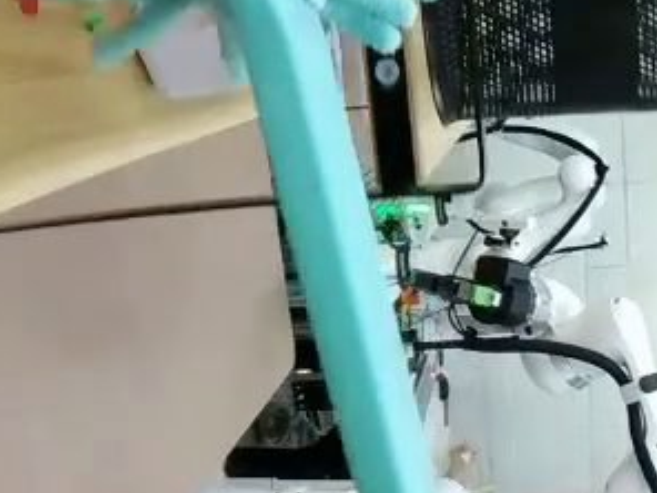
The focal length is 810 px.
Between the surface at (469, 16) and the surface at (58, 487), the nearer to the camera turns out to be the surface at (469, 16).
By my estimate, the surface at (12, 112) is 33cm from the camera.
The distance separating the surface at (38, 423) and the surface at (469, 16) is roughly 46cm.
The depth gap between the surface at (187, 47) and the farther surface at (38, 423) is 15cm.
Given the surface at (385, 174) and the surface at (622, 256), the farther one from the lens is the surface at (622, 256).
A straight line from the surface at (12, 112) to the surface at (385, 174) would be 18cm long.
